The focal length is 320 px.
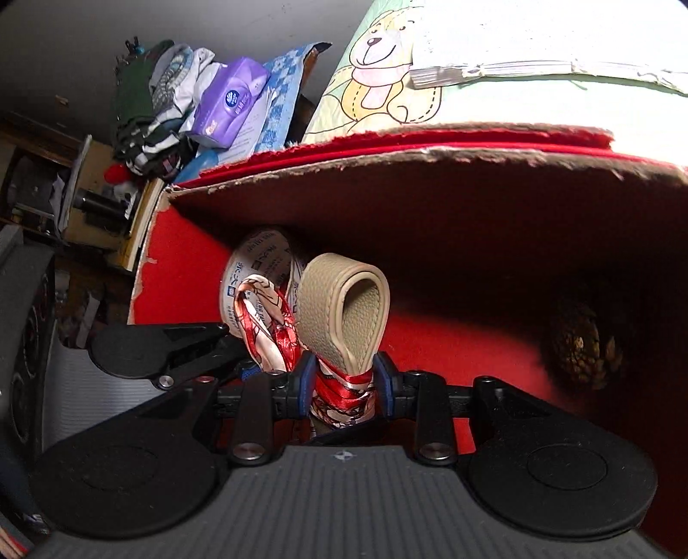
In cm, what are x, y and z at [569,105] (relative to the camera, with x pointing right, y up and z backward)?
(16.2, 12.5, -16.1)

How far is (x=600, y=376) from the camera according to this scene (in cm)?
9.9

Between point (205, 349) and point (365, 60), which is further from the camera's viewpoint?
point (365, 60)

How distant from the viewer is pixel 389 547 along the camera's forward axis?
0.034 meters

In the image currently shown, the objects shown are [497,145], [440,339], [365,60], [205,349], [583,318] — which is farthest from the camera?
[365,60]

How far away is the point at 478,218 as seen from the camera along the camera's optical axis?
104 millimetres

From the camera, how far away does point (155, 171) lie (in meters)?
0.534

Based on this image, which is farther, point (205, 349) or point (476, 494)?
point (205, 349)

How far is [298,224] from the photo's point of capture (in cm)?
18.1

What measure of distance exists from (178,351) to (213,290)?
0.319 ft

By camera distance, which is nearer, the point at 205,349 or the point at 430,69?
the point at 205,349

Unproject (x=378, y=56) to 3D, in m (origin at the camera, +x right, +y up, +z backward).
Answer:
(0.037, 0.243, -0.285)

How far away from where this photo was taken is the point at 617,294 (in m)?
0.098

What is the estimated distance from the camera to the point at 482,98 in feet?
0.670

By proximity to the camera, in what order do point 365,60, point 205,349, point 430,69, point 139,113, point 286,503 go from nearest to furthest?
1. point 286,503
2. point 205,349
3. point 430,69
4. point 365,60
5. point 139,113

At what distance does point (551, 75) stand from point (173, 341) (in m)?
0.311

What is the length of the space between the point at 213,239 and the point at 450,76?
0.229 metres

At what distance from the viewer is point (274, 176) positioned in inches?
4.57

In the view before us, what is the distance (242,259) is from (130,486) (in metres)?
0.209

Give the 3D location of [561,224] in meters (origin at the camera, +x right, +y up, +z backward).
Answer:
(0.070, 0.018, -0.085)

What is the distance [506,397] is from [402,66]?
30.4cm

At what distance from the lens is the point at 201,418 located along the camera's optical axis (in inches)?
2.63
